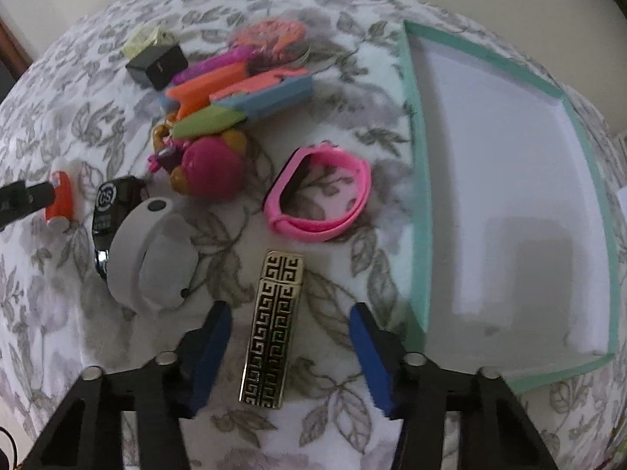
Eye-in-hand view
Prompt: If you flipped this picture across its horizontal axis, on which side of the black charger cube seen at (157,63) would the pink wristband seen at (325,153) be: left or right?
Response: right

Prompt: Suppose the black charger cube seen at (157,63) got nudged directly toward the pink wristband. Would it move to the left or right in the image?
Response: right

